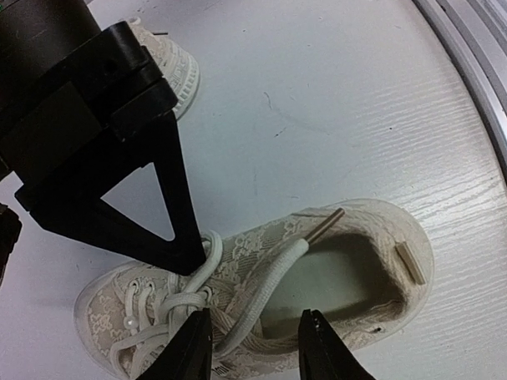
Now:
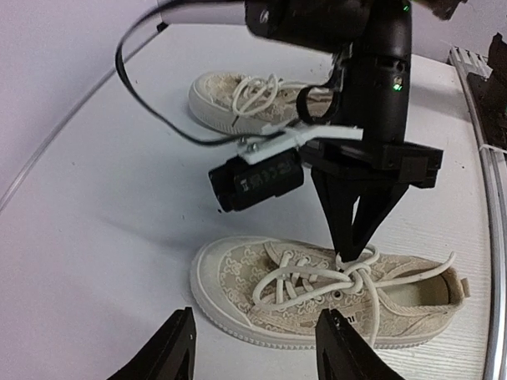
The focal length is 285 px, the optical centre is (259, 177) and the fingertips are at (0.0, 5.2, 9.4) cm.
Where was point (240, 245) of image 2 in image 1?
[94, 294]
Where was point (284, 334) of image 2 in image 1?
out of view
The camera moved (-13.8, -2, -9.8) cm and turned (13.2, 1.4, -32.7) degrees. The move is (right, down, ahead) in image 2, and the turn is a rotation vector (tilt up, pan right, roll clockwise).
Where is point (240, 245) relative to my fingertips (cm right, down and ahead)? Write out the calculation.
Match in image 1: (94, 294)
Lens distortion: too large to triangulate
Depth by eye ≈ 24.4 cm
Right of the camera ≈ -1.6 cm
Down from the camera ≈ 6.0 cm
From the fingertips = (right, down, depth) - fingertips = (-1.6, 6.0, 24.4) - (0.0, 5.2, 9.4) = (-1.6, 0.8, 15.0) cm
Between the fingers? no
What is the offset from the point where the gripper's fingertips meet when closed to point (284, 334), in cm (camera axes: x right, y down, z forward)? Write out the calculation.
Match in image 1: out of view, so can't triangulate
Depth by eye ≈ 20.1 cm
Right of the camera ≈ 2.0 cm
Down from the camera ≈ 12.4 cm
From the fingertips = (right, down, depth) - fingertips = (2.0, 12.4, 20.1) - (0.0, 5.2, 9.4) = (2.0, 7.2, 10.7) cm
Between the fingers? no
